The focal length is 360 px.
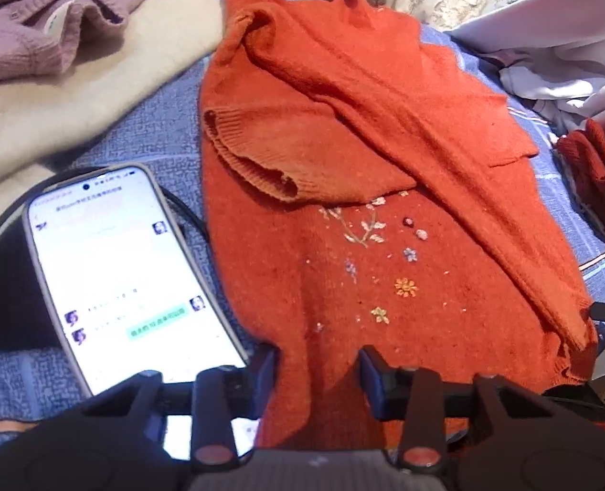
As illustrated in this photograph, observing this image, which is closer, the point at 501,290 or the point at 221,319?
the point at 221,319

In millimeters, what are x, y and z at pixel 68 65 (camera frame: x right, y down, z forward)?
(-182, -143, 207)

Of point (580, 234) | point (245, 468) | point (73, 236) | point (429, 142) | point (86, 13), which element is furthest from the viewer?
point (580, 234)

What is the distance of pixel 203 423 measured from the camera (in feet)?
0.224

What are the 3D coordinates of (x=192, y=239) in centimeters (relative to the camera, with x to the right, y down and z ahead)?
(-6.1, -0.4, 19.1)

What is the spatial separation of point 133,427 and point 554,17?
0.783 m

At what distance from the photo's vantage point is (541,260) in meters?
0.294

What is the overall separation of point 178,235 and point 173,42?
0.234m

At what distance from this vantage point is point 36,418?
0.107 meters

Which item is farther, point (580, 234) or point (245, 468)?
point (580, 234)

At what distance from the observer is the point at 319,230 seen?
0.641 feet

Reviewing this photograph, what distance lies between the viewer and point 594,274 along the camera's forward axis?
14.18 inches

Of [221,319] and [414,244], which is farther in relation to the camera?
[414,244]

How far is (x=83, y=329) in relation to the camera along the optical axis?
13.1 cm

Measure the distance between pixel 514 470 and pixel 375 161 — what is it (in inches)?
10.51

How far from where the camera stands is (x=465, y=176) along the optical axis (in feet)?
0.986

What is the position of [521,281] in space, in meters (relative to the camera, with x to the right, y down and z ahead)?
(0.189, 0.028, 0.266)

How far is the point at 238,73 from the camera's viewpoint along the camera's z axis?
29.3 centimetres

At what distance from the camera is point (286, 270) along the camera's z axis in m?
0.180

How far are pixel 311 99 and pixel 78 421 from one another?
310mm

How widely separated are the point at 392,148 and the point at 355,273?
5.88 inches

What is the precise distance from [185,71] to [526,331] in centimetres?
36.8

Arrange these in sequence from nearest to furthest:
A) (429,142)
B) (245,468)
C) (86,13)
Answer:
1. (245,468)
2. (86,13)
3. (429,142)
